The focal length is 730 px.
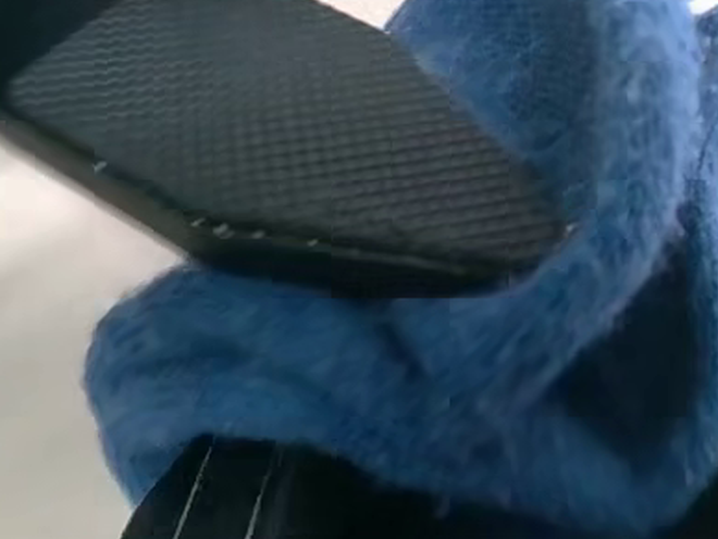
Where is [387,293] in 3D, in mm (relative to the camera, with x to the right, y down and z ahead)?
(3, 2, 63)

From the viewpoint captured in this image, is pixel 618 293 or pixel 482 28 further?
pixel 482 28

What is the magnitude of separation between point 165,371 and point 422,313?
0.082 ft

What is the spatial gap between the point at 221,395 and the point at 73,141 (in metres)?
0.027

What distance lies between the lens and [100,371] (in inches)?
2.87

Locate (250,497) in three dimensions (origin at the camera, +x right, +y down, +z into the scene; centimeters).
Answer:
(-0.9, 1.9, 6.3)

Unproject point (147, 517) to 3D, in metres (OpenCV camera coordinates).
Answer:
(-0.018, 0.021, 0.065)

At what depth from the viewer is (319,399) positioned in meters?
0.063

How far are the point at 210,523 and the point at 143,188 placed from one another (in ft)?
0.095

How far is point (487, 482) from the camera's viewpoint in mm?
63

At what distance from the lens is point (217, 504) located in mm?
63

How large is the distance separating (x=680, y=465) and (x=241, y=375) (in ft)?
0.132

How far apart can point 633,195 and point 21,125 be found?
2.19 inches

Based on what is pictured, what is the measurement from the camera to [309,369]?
0.064 meters

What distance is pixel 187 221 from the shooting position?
0.063 meters

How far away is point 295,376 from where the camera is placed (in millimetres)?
64

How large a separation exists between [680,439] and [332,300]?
0.034 metres

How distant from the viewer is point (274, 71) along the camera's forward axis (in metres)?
0.071

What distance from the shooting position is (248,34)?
2.92 inches

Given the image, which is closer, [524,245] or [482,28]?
[524,245]
